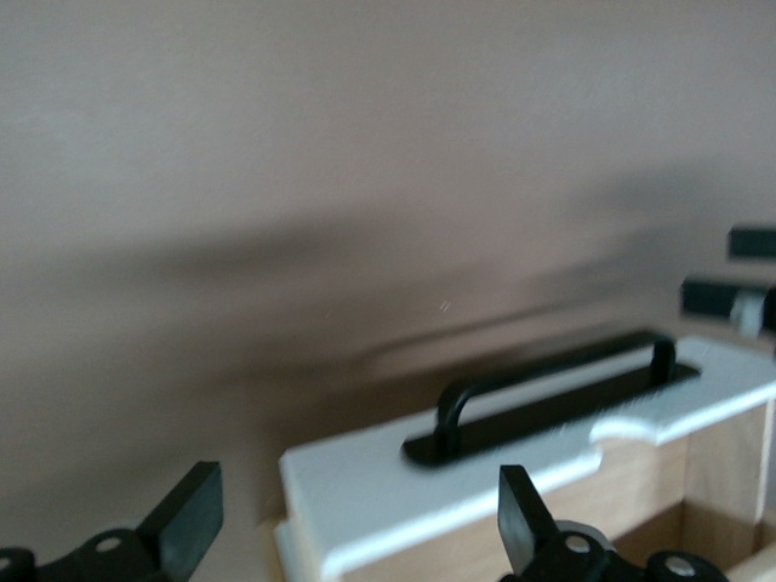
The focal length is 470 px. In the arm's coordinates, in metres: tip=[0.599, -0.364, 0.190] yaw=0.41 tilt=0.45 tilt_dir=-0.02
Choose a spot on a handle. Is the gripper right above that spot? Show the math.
Handle: pixel (456, 394)
Where the gripper would land: (265, 316)
Error right in the image ≈ 0.080 m
Error up in the image ≈ -0.019 m
Image right, in the arm's axes = (cos(yaw), sin(yaw)) = (cos(0.41), sin(0.41)) = (0.917, 0.399)
Image up, in the arm's axes = (-sin(yaw), cos(yaw)) = (-0.399, 0.917)
Move = error right × image right + error up × image up = 0.080 × (0.917, 0.399) + (-0.019) × (-0.399, 0.917) = (0.081, 0.014) m
New position = tip + move = (0.599, -0.364) + (0.081, 0.014) = (0.680, -0.350) m
Length of the move = √(0.081² + 0.014²) = 0.082 m
Lined up (within 0.02 m)? 0.082 ≥ 0.02, so no
